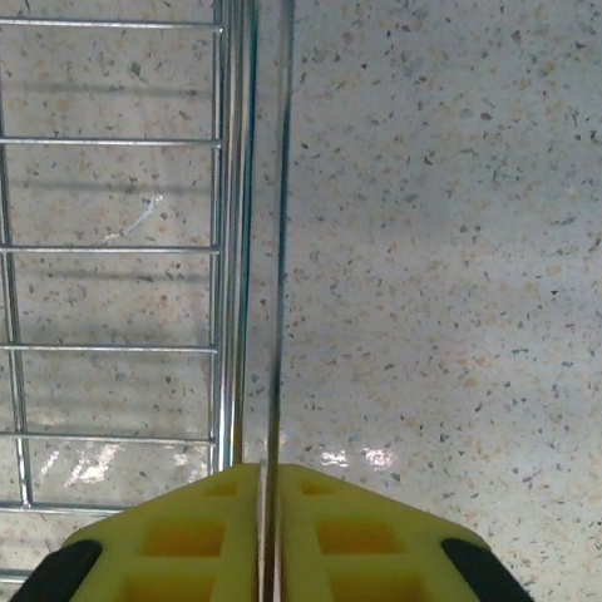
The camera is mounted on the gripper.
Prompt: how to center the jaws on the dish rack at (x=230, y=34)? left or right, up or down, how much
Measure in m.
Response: 0.012 m to the left and 0.081 m up should do it.

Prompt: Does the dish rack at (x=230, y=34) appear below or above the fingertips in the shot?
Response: In the shot, the dish rack at (x=230, y=34) is above the fingertips.

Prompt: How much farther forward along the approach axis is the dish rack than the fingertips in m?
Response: About 0.106 m, forward only.

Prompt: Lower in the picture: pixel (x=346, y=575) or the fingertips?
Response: Pixel (x=346, y=575) is lower in the picture.

